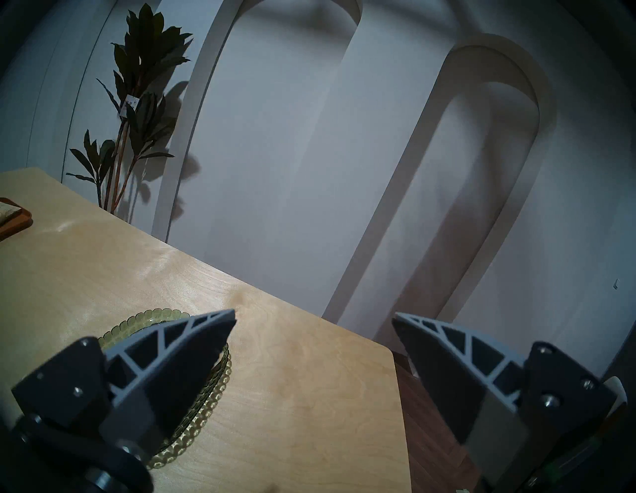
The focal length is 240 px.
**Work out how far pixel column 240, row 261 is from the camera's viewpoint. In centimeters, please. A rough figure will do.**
roughly 177 cm

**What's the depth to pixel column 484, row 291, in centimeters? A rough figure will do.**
roughly 144 cm

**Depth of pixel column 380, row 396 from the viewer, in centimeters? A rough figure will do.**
roughly 38 cm

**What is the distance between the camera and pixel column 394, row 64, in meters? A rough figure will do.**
roughly 1.18 m

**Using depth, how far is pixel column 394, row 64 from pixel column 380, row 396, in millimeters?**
roughly 1499 mm

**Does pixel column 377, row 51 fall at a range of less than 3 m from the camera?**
yep

